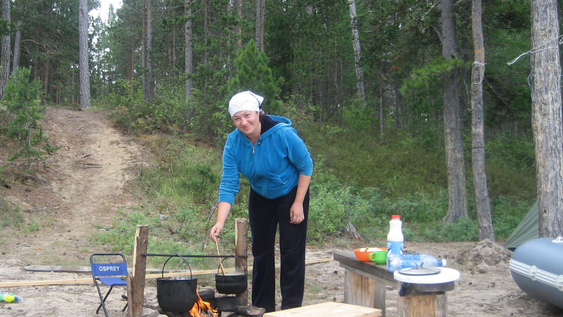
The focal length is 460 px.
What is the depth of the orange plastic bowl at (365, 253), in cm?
355.9
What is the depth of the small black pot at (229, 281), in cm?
367.8
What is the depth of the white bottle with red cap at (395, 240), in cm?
315.6
